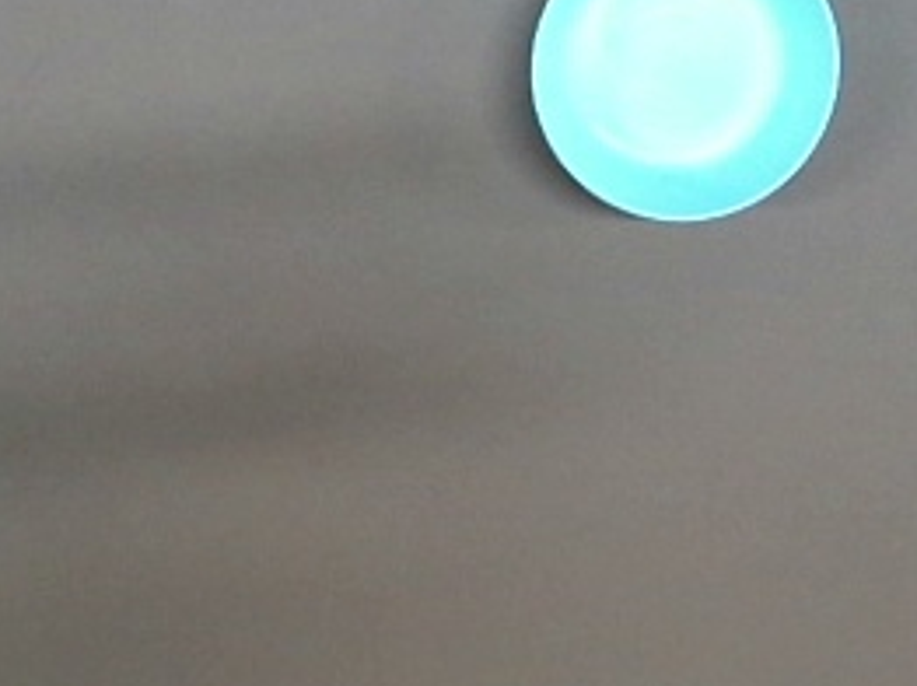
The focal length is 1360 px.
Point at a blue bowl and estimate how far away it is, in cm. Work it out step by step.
Location: (691, 43)
Edge pixels: (533, 66), (841, 66)
Span in pixels = 841 - 533 = 308 px
True span ≈ 12.3 cm
Depth = focal length · true span / span in pixels = 1360 · 12.3 / 308 = 54.3 cm
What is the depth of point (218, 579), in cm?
62.6
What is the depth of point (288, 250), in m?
0.589
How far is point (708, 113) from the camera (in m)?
0.566
